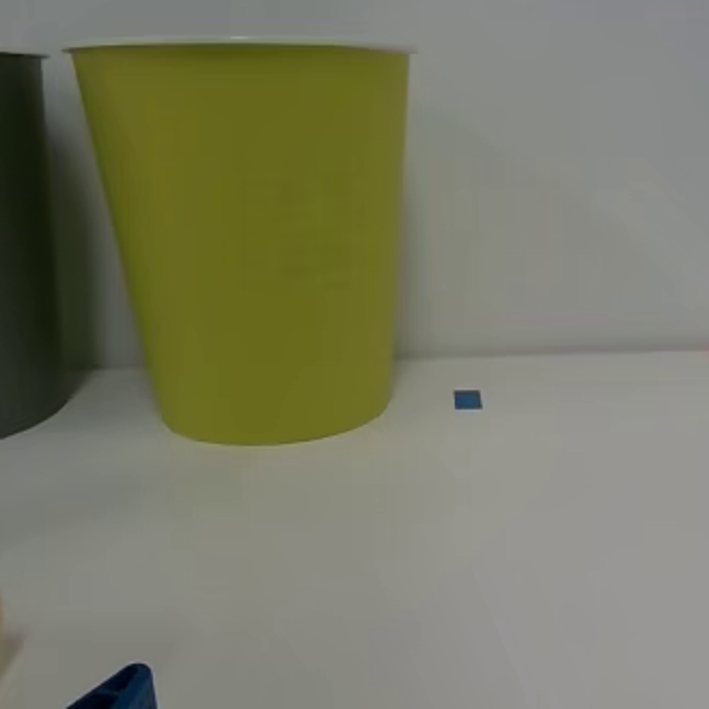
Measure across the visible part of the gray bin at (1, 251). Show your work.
Real span ≈ 22.8 cm
Opposite edges: (10, 54), (10, 432)
Span in the image = 432 − 54 = 378 px
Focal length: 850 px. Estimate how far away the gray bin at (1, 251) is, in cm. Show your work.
Distance from the camera = focal length × real span / span in the image = 850 × 22.8 / 378 = 51.3 cm
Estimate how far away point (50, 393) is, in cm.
57.4
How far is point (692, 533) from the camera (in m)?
0.42
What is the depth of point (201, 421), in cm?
52.9
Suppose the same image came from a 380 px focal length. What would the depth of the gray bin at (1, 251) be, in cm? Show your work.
Distance from the camera = focal length × real span / span in the image = 380 × 22.8 / 378 = 22.9 cm
